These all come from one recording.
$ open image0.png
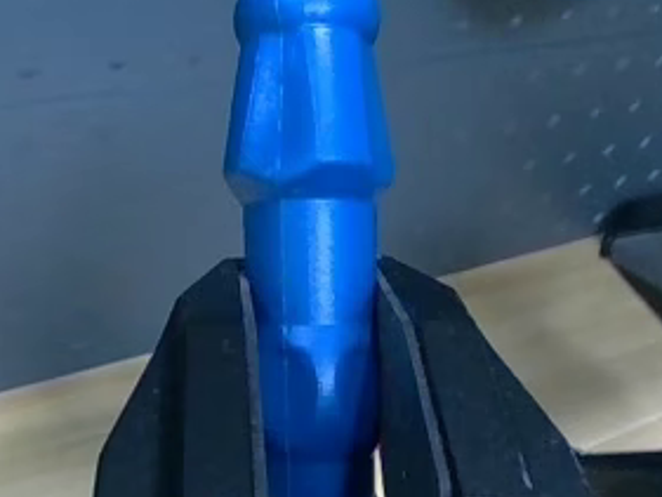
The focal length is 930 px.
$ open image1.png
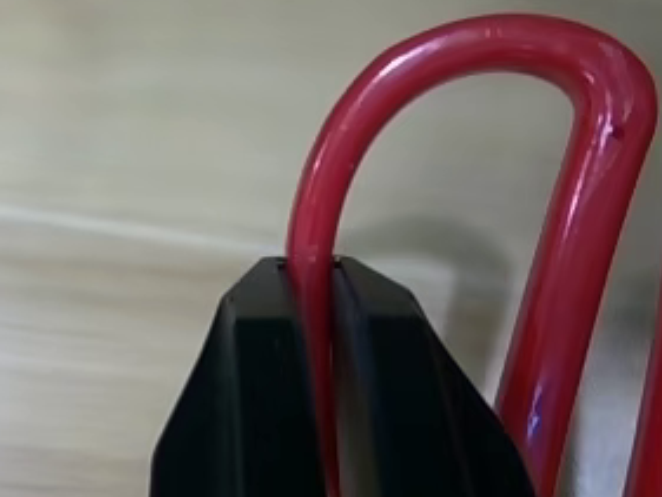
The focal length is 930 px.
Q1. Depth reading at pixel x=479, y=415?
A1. approx. 3.8 inches

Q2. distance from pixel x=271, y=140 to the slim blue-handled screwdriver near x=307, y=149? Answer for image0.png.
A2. approx. 0.2 inches

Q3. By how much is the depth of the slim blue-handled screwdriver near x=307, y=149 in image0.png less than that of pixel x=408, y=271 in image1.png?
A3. 3.3 inches

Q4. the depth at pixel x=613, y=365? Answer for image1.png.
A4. approx. 7.4 inches

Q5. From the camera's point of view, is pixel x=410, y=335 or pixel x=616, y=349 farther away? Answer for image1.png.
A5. pixel x=616, y=349

